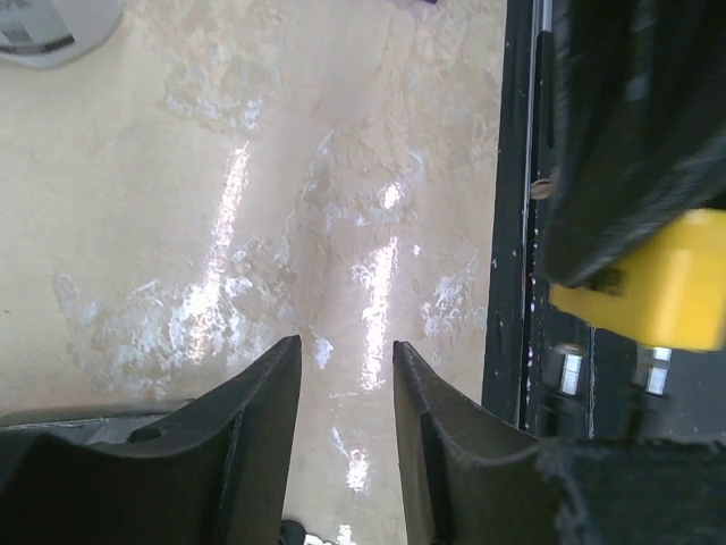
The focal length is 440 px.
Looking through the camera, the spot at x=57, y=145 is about 32.4 centimetres away.
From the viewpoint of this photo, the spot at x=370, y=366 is 35.4 centimetres away.
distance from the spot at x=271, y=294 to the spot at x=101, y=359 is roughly 12.6 centimetres
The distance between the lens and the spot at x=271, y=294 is 34.4 centimetres.
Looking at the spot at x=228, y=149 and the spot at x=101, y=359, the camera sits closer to the spot at x=101, y=359.
